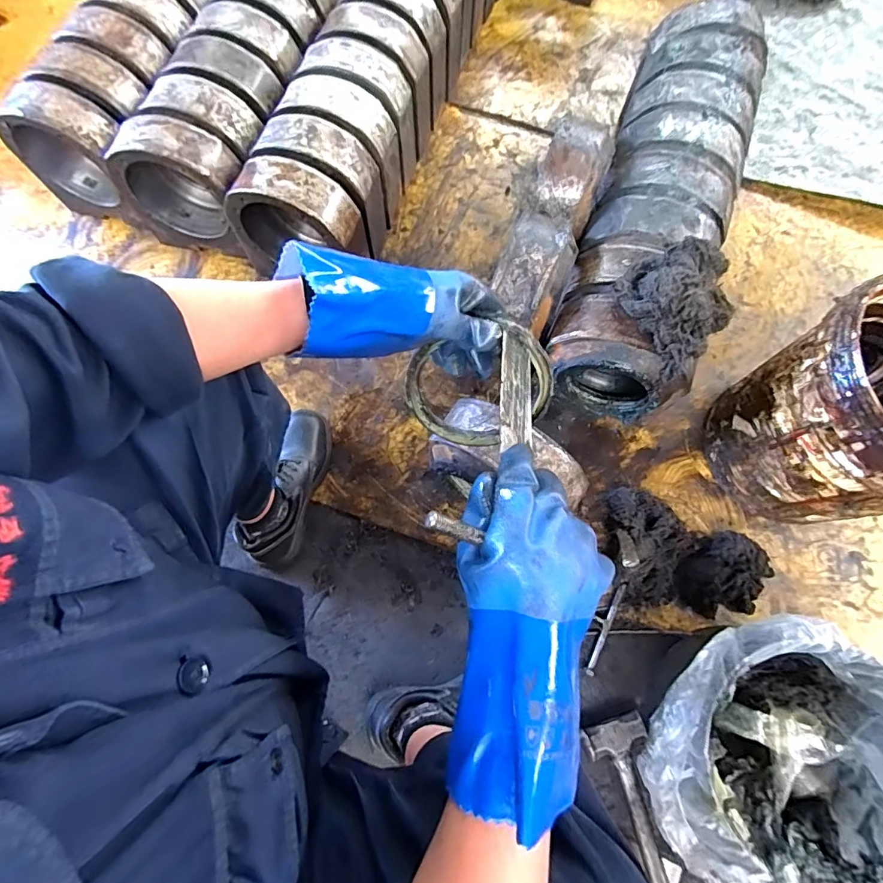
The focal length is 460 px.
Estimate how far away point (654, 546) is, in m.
0.762
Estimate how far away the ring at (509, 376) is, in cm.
51.7
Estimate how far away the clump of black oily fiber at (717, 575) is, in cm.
77.4
